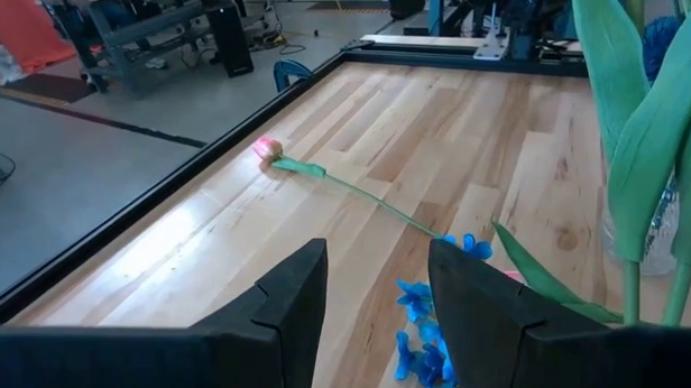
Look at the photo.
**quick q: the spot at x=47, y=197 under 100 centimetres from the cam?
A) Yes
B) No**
B)

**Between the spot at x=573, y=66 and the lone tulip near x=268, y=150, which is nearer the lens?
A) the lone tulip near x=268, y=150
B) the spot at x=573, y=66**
A)

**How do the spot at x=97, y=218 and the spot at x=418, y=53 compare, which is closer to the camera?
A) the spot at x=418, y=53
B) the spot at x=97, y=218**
A)

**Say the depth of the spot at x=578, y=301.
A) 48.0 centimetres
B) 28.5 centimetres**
B)

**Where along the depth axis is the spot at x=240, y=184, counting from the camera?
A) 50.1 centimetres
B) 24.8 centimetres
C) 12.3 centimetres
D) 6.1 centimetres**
A)

